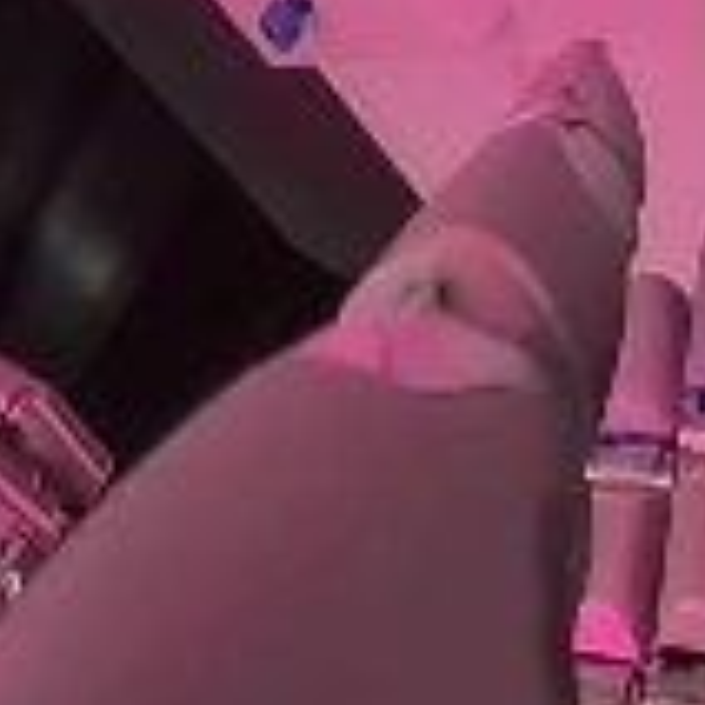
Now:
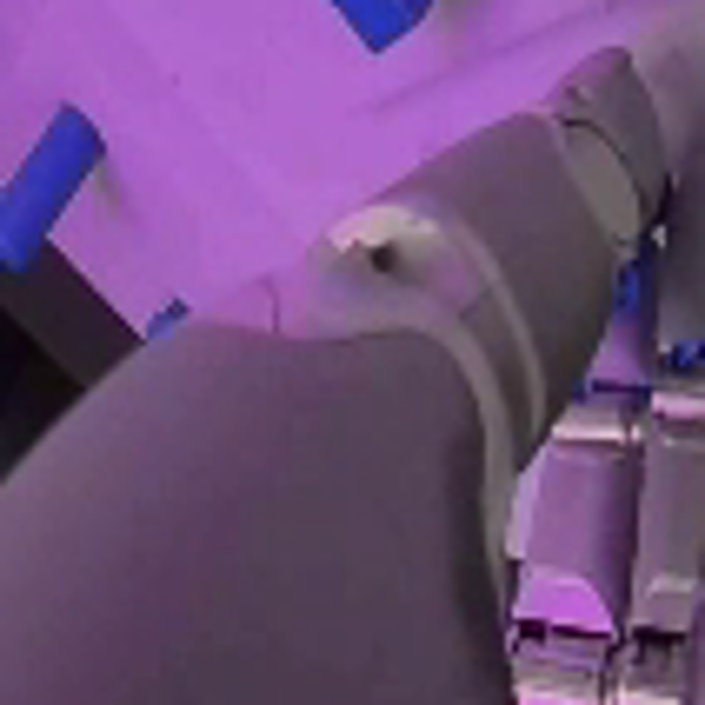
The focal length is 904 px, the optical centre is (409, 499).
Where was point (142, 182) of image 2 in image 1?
out of view
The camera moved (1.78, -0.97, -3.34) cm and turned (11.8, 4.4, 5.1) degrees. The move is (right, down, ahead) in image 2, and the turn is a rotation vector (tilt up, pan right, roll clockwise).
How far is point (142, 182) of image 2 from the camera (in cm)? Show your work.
Same point in image 1: out of view, so can't triangulate
Depth ≈ 24.0 cm
